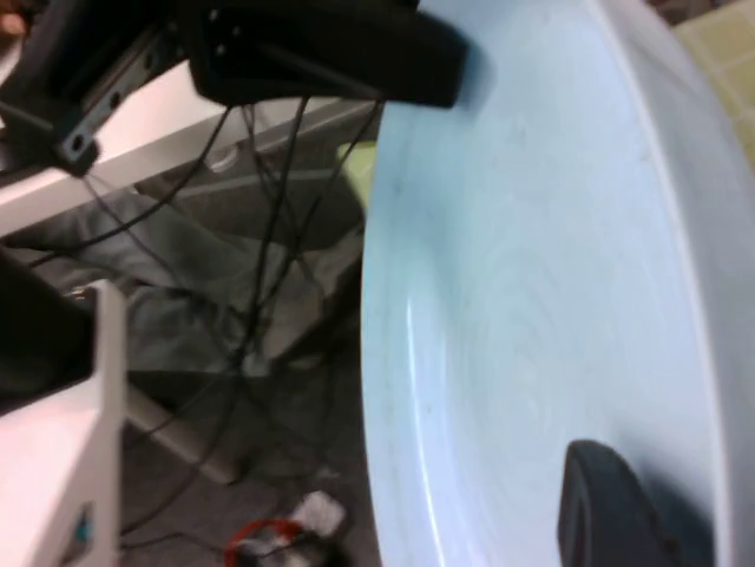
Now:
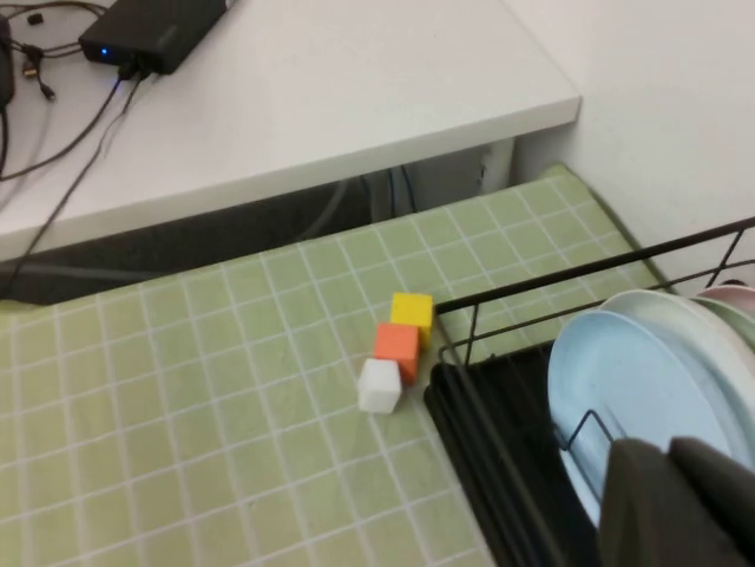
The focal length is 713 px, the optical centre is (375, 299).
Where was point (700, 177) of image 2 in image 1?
out of view
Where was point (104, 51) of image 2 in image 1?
out of view
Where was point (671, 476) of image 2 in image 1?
on the gripper
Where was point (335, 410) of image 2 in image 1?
out of view
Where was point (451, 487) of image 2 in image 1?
out of view
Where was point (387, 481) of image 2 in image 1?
out of view
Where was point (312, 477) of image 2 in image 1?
out of view
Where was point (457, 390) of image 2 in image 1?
out of view
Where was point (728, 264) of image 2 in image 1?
out of view
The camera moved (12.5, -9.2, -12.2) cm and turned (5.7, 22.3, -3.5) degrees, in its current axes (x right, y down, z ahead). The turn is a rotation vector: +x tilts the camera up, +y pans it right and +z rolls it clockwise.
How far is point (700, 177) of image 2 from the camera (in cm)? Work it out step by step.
Match in image 1: out of view, so can't triangulate
Estimated depth ≈ 61.8 cm
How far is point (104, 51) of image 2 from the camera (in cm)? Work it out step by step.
Match in image 1: out of view, so can't triangulate
Estimated depth ≈ 85.2 cm
